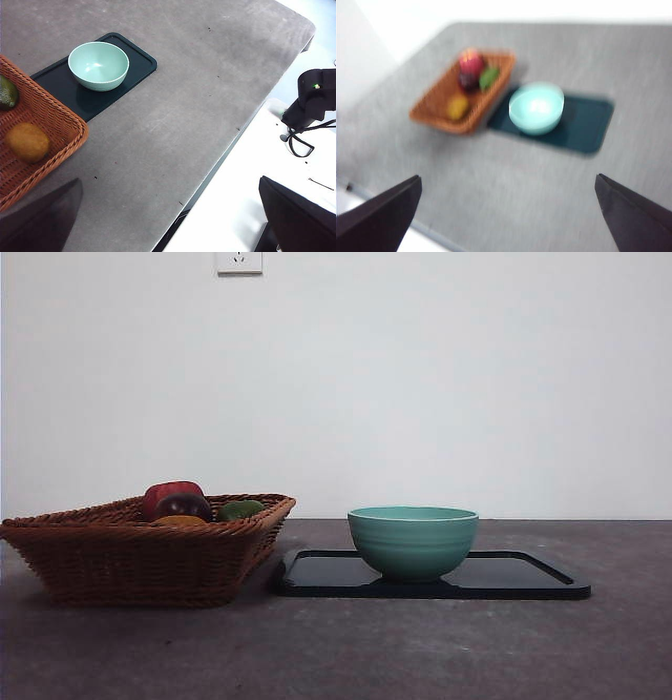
(1) Could you tell me how far to the left or right the yellowish fruit seen at (27, 142) is from the fingers? I need it in meters.
Solution: Best guess: 0.227 m to the left.
(2) would 0.4 m of forward travel leave the gripper short of the yellowish fruit seen at (27, 142)
Solution: No.
